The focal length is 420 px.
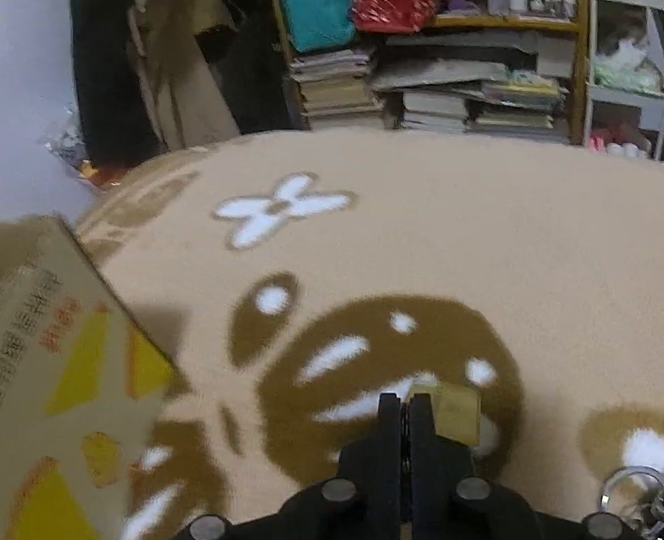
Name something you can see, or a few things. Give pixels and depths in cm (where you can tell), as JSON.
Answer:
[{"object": "small brass padlock", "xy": [458, 407]}, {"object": "blanket", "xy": [540, 268], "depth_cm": 20.9}]

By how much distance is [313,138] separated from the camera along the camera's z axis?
411 millimetres

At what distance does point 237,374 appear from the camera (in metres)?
0.20

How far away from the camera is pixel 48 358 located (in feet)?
0.43

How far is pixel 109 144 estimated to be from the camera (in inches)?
36.47

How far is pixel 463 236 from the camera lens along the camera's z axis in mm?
242

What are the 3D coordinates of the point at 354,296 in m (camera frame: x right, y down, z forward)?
(0.012, 0.014, 0.222)

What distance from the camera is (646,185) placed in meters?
0.24

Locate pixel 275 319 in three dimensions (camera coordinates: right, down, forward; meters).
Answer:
(-0.030, 0.026, 0.222)

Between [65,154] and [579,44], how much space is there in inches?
48.98

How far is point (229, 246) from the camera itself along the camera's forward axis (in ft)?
0.93

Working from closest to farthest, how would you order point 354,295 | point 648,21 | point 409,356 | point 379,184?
point 409,356, point 354,295, point 379,184, point 648,21

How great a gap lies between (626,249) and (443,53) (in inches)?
33.75

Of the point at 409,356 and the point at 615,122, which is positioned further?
the point at 615,122

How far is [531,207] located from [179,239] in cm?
25.5

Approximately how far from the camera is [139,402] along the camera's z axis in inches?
7.18

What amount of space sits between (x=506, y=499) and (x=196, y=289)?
0.23 metres

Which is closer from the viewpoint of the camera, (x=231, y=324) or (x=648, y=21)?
(x=231, y=324)
